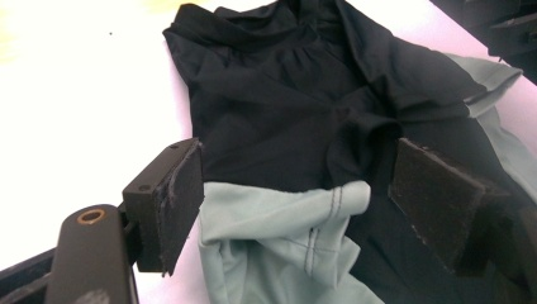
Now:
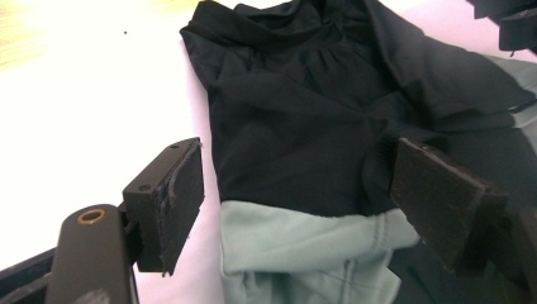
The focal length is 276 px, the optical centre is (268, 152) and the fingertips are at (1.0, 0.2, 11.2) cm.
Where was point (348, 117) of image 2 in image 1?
[317, 107]
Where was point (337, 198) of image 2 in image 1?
[303, 176]
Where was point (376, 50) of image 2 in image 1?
[347, 49]
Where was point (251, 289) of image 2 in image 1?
[227, 258]
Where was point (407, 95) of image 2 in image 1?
[374, 89]
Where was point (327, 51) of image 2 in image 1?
[301, 50]
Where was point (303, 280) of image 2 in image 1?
[271, 247]
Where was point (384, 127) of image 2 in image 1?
[347, 115]
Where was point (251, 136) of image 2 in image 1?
[228, 125]
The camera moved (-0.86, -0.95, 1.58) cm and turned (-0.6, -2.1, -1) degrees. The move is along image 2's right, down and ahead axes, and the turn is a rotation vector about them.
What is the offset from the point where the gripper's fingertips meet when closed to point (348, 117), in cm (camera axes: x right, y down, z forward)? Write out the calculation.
Same point in image 1: (317, 107)
Lens distortion: small
Corrected for the turn = (317, 107) rotated by (0.6, 2.1, 1) degrees = (328, 105)
Disparity in x = 328 − 348 = -20 px
Pixels from centre = 328 − 268 = 60 px
Depth = (focal length × move right − pixels from centre × move ahead) ÷ disparity = (276 × (-0.86) − 60 × 1.58) ÷ (-20) = (-237.36 − 94.8) ÷ (-20) = -332.16 ÷ (-20) = 16.6 cm
Right of the camera = (x − centre x) × depth ÷ focal length = (348 − 268) × 16.6 ÷ 276 = 4.8 cm
Down from the camera = (y − centre y) × depth ÷ focal length = (117 − 152) × 16.6 ÷ 276 = -2.1 cm
Offset = (right, down, depth) − fingertips = (4.8, -2.1, 16.6) − (1.0, 0.2, 11.2) = (3.8, -2.3, 5.4) cm
Between the fingers? no
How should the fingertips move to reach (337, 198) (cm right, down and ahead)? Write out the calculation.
Same point in image 1: (303, 176)
Lens distortion: small
Corrected for the turn = (303, 176) rotated by (0.6, 2.1, 1) degrees = (313, 174)
Disparity in x = 313 − 337 = -24 px
Pixels from centre = 313 − 268 = 45 px
Depth = (focal length × move right − pixels from centre × move ahead) ÷ disparity = (276 × (-0.86) − 45 × 1.58) ÷ (-24) = (-237.36 − 71.1) ÷ (-24) = -308.46 ÷ (-24) = 12.9 cm
Right of the camera = (x − centre x) × depth ÷ focal length = (337 − 268) × 12.9 ÷ 276 = 3.2 cm
Down from the camera = (y − centre y) × depth ÷ focal length = (198 − 152) × 12.9 ÷ 276 = 2.1 cm
Offset = (right, down, depth) − fingertips = (3.2, 2.1, 12.9) − (1.0, 0.2, 11.2) = (2.2, 1.9, 1.7) cm
Between the fingers? no
